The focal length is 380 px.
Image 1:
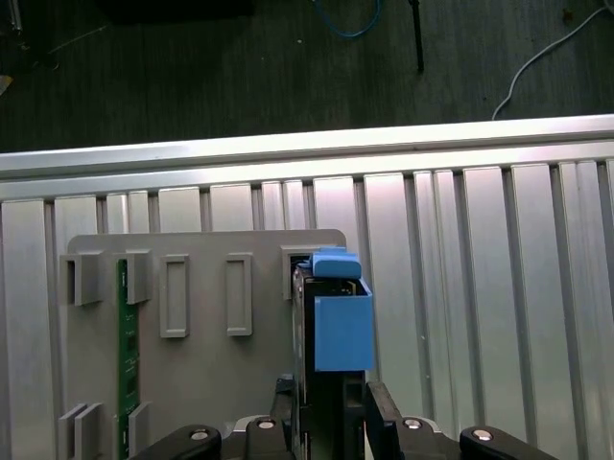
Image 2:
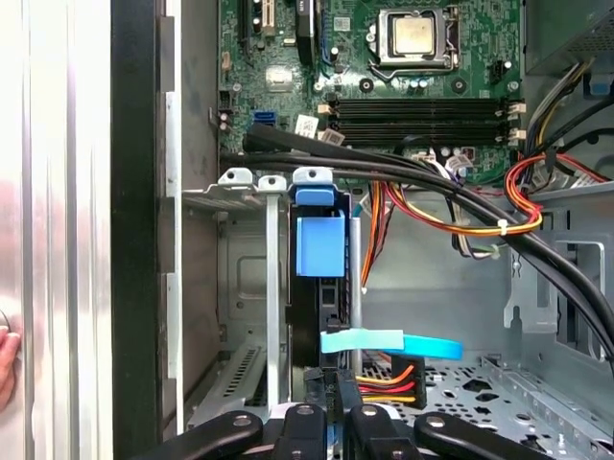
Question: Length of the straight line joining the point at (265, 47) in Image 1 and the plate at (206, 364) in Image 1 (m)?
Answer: 1.082

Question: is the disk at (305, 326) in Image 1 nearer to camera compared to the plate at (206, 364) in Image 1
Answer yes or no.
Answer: yes

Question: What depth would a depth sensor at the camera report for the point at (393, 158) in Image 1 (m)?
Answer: 0.299

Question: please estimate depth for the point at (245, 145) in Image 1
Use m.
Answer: 0.292

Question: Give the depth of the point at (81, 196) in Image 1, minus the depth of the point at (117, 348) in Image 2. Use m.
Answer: 0.136

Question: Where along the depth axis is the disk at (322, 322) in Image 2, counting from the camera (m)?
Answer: 0.173

